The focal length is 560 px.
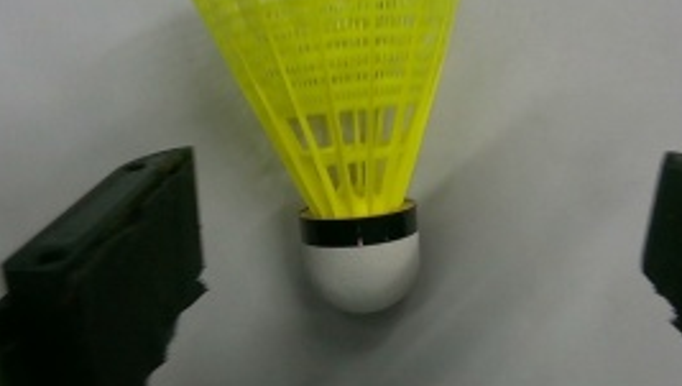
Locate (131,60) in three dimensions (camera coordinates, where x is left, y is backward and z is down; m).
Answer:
(0.055, -0.147, -0.035)

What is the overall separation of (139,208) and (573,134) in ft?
0.385

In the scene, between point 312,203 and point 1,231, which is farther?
point 1,231

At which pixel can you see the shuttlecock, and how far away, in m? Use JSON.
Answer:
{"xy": [348, 95], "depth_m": 0.109}

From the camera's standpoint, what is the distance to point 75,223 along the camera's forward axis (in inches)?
2.92

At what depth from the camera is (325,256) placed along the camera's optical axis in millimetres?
119

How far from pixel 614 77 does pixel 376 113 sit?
83 millimetres

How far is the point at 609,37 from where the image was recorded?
0.153 m

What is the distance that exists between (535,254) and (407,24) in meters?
0.074

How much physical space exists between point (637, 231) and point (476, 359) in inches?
2.22

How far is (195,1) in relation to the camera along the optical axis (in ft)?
0.349

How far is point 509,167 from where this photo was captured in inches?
5.81

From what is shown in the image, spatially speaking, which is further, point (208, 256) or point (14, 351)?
point (208, 256)

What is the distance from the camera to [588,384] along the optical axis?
0.142 metres

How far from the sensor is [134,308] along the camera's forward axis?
2.98 inches

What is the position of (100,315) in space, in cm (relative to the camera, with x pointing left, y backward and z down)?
(2.8, -6.8, 1.4)

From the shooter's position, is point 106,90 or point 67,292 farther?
point 106,90

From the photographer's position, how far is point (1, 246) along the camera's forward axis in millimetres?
140
